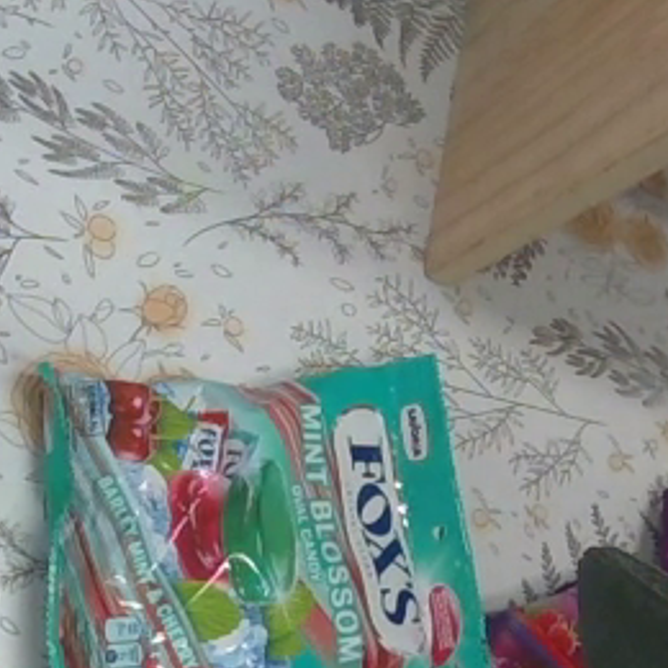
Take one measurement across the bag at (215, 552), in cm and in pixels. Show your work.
True size ≈ 16.2 cm
Opposite edges: (49, 564), (467, 534)
Size in pixels = √((467 − 49)² + (564 − 534)²) = 419 px
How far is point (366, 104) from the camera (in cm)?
45.6
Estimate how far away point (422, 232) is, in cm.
45.7
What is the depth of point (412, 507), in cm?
40.2
